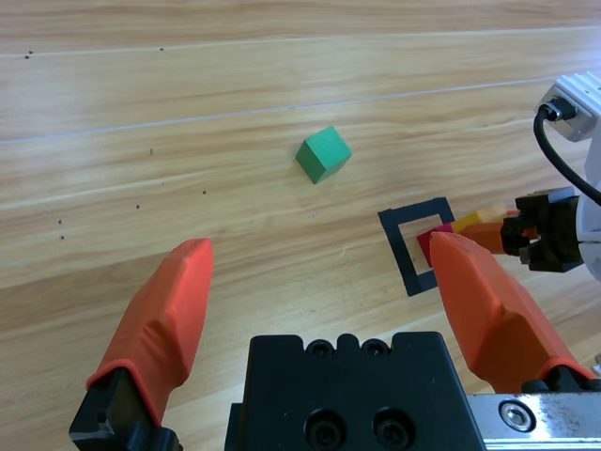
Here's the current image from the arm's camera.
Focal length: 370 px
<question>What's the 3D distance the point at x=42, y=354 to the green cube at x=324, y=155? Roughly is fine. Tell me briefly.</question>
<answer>Roughly 317mm in a straight line.</answer>
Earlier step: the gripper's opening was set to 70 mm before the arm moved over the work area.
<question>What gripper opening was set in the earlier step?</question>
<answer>70 mm</answer>
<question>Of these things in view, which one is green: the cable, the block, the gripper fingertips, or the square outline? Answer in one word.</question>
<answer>Block</answer>
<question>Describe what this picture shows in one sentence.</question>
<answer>A gripper with orange fingertips is over a surface with a cube and a dark square outline, while another robot arm reaches in from the right.</answer>
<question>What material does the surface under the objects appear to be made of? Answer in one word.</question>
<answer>Wood</answer>
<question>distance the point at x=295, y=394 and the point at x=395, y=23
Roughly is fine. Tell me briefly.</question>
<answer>Around 600mm, point to point.</answer>
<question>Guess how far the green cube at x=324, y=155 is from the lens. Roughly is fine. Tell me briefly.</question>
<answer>About 394mm.</answer>
